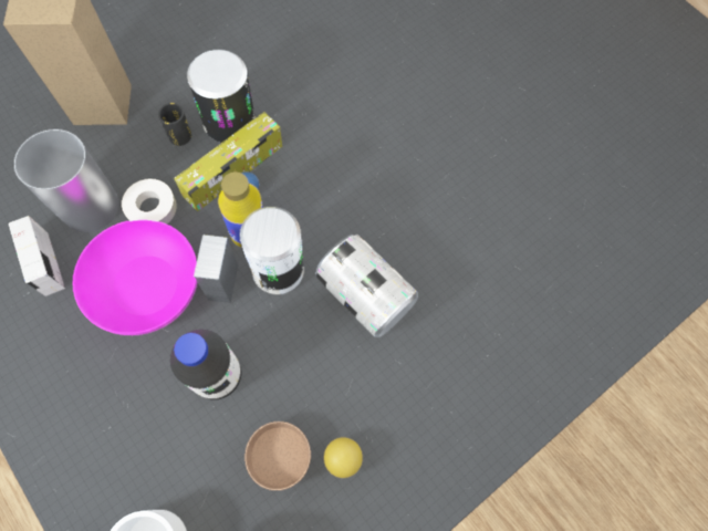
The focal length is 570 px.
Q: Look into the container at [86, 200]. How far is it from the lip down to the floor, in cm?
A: about 11.7 centimetres
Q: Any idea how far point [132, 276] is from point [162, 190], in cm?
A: about 11.9 centimetres
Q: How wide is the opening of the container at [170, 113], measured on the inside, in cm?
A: about 2.9 centimetres
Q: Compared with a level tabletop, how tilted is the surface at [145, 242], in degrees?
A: about 34 degrees
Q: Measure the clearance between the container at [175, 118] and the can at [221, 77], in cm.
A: about 1.8 centimetres
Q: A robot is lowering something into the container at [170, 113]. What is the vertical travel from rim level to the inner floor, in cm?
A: about 4.8 centimetres
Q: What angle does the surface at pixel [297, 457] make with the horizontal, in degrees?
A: about 0 degrees
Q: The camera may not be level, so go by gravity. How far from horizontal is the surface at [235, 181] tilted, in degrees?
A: about 0 degrees
